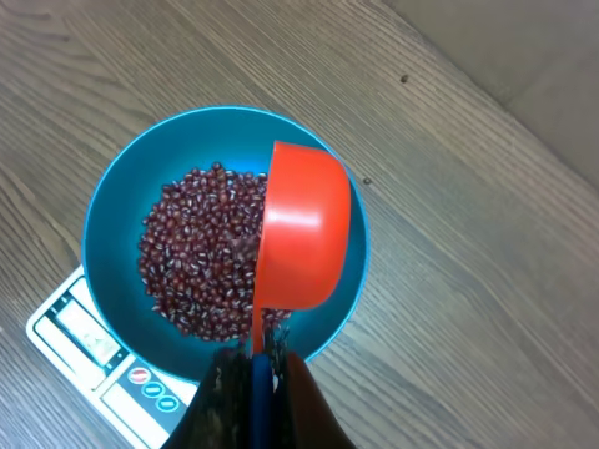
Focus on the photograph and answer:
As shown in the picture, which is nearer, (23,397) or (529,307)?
(23,397)

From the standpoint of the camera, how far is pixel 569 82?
34.7 cm

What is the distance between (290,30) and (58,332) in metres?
0.332

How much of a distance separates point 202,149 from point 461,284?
24.4 cm

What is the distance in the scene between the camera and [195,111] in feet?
0.806

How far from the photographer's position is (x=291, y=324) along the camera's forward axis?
0.281 meters

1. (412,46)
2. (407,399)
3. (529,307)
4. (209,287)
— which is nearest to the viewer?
(209,287)

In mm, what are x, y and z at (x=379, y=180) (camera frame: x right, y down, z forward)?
(71, -40, 368)

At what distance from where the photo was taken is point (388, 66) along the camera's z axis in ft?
1.297

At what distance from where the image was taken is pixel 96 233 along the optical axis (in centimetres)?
23.4

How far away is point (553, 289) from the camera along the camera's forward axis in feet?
1.209

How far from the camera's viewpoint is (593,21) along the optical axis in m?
0.304

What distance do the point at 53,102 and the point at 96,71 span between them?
47mm

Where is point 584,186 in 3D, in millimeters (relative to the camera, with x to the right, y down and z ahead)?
(267, -36, 396)

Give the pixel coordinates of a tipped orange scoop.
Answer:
[301,237]

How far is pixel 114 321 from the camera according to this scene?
0.221m

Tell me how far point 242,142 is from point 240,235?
0.065 m

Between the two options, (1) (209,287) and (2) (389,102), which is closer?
(1) (209,287)
